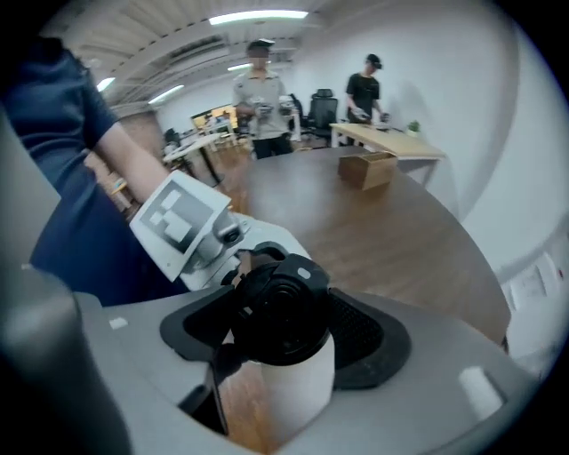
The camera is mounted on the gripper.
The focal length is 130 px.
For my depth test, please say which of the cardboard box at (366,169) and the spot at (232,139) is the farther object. spot at (232,139)
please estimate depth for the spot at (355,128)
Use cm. 110.7
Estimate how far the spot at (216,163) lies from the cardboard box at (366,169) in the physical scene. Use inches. 119.8
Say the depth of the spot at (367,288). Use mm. 248
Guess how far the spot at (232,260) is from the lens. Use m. 0.134
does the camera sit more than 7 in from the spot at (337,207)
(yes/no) Yes
